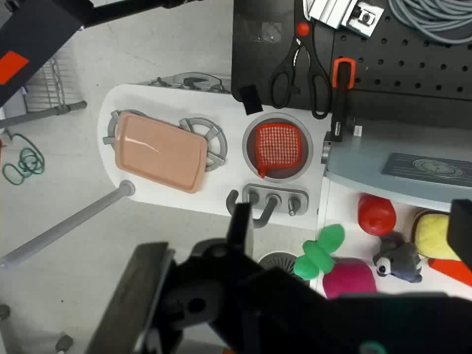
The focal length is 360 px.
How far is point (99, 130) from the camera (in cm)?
88.1
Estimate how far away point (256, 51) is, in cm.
49.8
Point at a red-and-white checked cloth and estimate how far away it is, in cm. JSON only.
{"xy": [279, 146], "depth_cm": 85.0}
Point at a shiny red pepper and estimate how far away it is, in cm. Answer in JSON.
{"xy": [376, 214], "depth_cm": 36.6}
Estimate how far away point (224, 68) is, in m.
1.241
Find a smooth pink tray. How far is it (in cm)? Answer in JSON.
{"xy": [162, 153], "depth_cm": 85.3}
